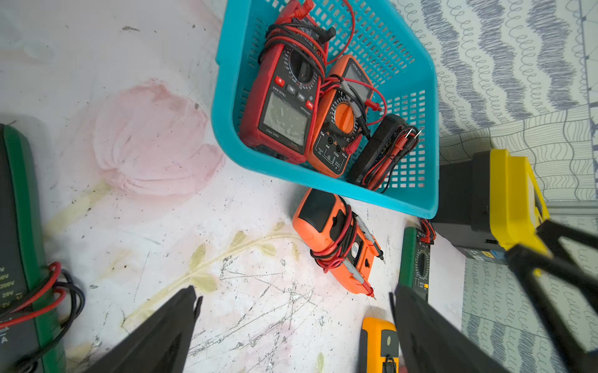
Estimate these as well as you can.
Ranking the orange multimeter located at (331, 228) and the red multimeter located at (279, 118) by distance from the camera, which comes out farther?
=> The orange multimeter.
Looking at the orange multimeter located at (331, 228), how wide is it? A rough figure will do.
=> Roughly 88 millimeters.
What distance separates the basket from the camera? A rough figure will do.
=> Roughly 355 millimeters.
